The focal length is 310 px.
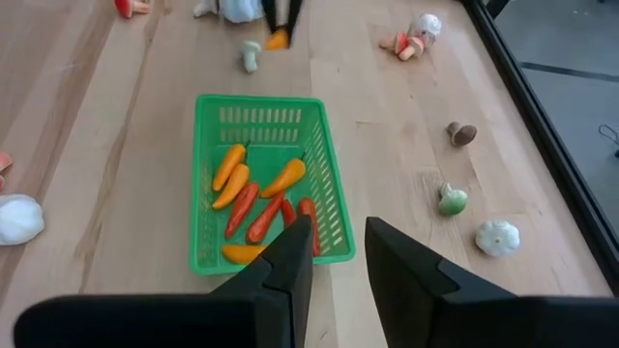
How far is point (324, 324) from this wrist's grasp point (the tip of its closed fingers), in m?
0.171

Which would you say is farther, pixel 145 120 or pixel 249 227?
pixel 145 120

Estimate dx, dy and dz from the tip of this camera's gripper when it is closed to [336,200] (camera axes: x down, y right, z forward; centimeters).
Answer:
(0.1, 0.9, 14.0)

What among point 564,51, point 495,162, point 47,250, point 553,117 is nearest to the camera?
point 47,250

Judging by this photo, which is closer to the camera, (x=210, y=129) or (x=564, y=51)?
(x=210, y=129)

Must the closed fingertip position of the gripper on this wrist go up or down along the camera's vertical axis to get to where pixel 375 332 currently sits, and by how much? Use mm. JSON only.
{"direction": "down", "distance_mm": 108}

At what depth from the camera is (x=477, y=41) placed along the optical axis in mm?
516

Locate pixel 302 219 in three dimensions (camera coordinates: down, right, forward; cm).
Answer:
(1.4, -0.3, 10.1)

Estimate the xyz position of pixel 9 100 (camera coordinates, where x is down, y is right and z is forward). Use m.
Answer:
(-0.070, -0.279, 0.287)

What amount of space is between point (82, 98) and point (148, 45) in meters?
0.097

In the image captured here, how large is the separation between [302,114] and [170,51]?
18.7 centimetres

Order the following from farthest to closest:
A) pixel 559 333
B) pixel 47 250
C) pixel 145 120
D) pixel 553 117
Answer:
pixel 553 117, pixel 145 120, pixel 47 250, pixel 559 333

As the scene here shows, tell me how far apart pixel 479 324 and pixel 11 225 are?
289mm

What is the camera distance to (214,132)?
0.959 ft

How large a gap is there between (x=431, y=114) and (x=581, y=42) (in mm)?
3059

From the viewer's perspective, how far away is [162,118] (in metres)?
0.313

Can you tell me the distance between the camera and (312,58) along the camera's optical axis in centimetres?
40.6

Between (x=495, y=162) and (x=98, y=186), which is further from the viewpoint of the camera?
(x=495, y=162)

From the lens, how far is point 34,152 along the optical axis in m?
0.268

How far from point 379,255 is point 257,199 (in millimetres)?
212

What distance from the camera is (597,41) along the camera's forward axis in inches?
100.51

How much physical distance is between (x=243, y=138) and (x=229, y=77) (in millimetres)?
97

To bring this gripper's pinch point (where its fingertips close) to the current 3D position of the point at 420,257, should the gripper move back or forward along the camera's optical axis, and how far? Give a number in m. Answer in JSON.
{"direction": "back", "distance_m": 0.034}

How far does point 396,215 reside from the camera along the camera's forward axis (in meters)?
0.314

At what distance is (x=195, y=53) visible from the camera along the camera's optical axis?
36.7cm

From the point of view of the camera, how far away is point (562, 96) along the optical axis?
2061 millimetres

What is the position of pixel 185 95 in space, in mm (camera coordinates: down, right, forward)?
(-86, -135, 333)
